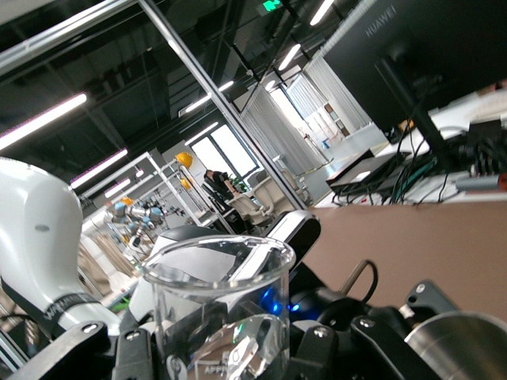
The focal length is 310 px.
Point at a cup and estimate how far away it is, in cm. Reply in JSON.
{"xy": [220, 286], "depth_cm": 9.4}
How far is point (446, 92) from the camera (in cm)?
74.3
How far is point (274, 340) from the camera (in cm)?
10.1
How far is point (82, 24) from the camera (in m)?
1.170
